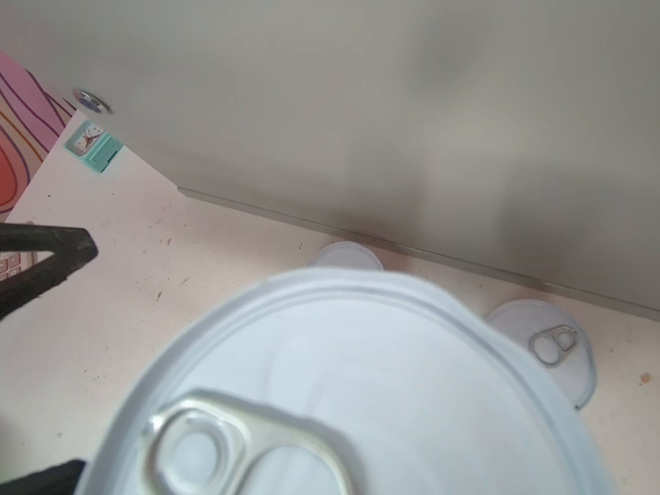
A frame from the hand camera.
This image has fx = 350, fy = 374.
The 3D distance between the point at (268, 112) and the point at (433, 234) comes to 6 inches.
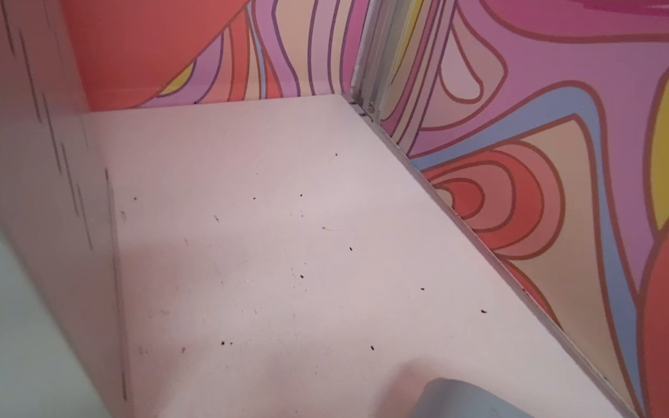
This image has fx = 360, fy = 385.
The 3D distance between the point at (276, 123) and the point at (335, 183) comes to 4 inches.
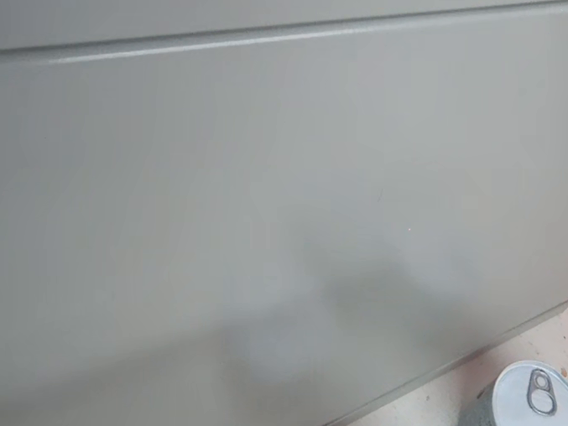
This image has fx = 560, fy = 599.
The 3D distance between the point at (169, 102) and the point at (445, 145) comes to 4 inches.
